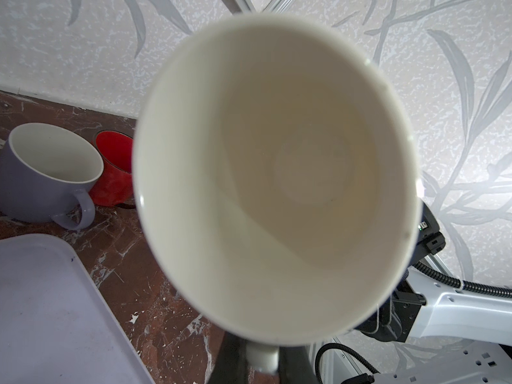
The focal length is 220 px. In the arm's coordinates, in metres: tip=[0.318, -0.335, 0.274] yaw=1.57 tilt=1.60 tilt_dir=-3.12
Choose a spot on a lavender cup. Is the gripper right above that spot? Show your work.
Lavender cup: at (45, 181)
Spot straight below the gripper: below the image
Error right in the image ≈ -0.164 m
Error up in the image ≈ 0.160 m
Image right, in the arm's axes = (cos(yaw), sin(yaw)) = (cos(1.57), sin(1.57)) = (0.001, 1.000)
Image up, in the arm's axes = (-sin(yaw), cos(yaw)) = (-1.000, 0.001)
Move = error right × image right + error up × image up = -0.164 × (0.001, 1.000) + 0.160 × (-1.000, 0.001) = (-0.160, -0.164) m
Goal = tip + move = (0.318, -0.335) + (-0.160, -0.164) = (0.158, -0.499) m
Distance to move = √((-0.160)² + (-0.164)²) = 0.229 m
Lined up (within 0.02 m)? 0.229 ≥ 0.02, so no
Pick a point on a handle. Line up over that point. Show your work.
Handle: at (262, 358)
Spot straight below the gripper: below the image
Error right in the image ≈ -0.013 m
Error up in the image ≈ -0.024 m, ignoring height (the point only appears above the landing spot because of the viewpoint)
Image right, in the arm's axes = (cos(yaw), sin(yaw)) = (cos(1.57), sin(1.57)) = (0.001, 1.000)
Image up, in the arm's axes = (-sin(yaw), cos(yaw)) = (-1.000, 0.001)
Move = error right × image right + error up × image up = -0.013 × (0.001, 1.000) + (-0.024) × (-1.000, 0.001) = (0.024, -0.013) m
Goal = tip + move = (0.318, -0.335) + (0.024, -0.013) = (0.342, -0.348) m
Distance to move = √(0.024² + (-0.013)²) = 0.027 m
Lined up before moving (within 0.02 m)? 0.027 ≥ 0.02, so no
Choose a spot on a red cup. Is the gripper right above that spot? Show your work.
Red cup: at (113, 169)
Spot straight below the gripper: below the image
Error right in the image ≈ -0.141 m
Error up in the image ≈ 0.237 m
Image right, in the arm's axes = (cos(yaw), sin(yaw)) = (cos(1.57), sin(1.57)) = (0.001, 1.000)
Image up, in the arm's axes = (-sin(yaw), cos(yaw)) = (-1.000, 0.001)
Move = error right × image right + error up × image up = -0.141 × (0.001, 1.000) + 0.237 × (-1.000, 0.001) = (-0.237, -0.141) m
Goal = tip + move = (0.318, -0.335) + (-0.237, -0.141) = (0.081, -0.476) m
Distance to move = √((-0.237)² + (-0.141)²) = 0.276 m
Lined up (within 0.02 m)? 0.276 ≥ 0.02, so no
